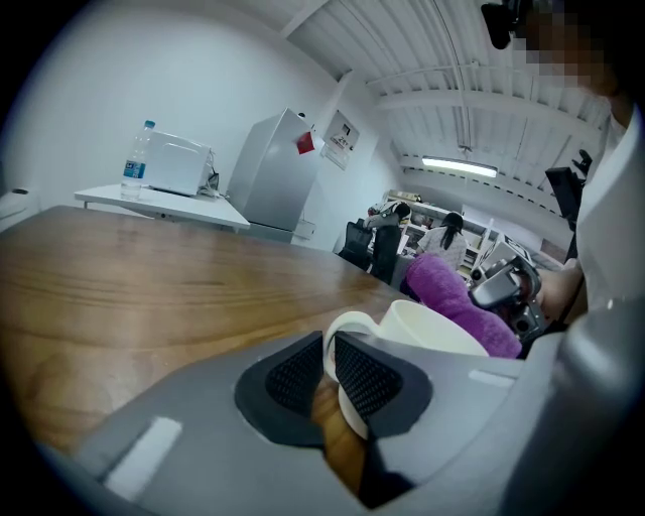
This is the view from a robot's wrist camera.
Query: camera to the spot at pixel (397, 280) distance pls
Result: about 1.18 m
Query: How far is the spot at pixel (205, 174) away from the spot at pixel (313, 200)?
Result: about 1.26 m
Query: Depth-wise, the spot at pixel (205, 174) or the spot at pixel (315, 140): which comes first?
Result: the spot at pixel (205, 174)
Query: The spot at pixel (317, 197) or the spot at pixel (442, 168): which one is nearer the camera?
Result: the spot at pixel (317, 197)
Query: dist the spot at pixel (397, 280) to the spot at pixel (315, 140)?
Result: about 1.36 m
Query: The spot at pixel (339, 225) from the spot at pixel (317, 197), distance?
Result: about 0.62 m
Query: Assess if the spot at pixel (339, 225) is at a larger distance from the camera than the spot at pixel (313, 200). (Y/N)
Result: Y
